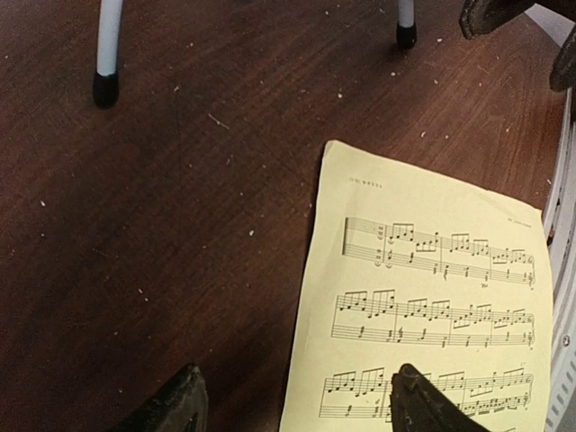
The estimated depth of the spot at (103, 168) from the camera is 164 millimeters.
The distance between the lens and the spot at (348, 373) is 154 millimeters.
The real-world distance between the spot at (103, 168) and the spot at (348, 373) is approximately 192 millimeters.
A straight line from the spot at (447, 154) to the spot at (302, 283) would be 149 millimeters long.
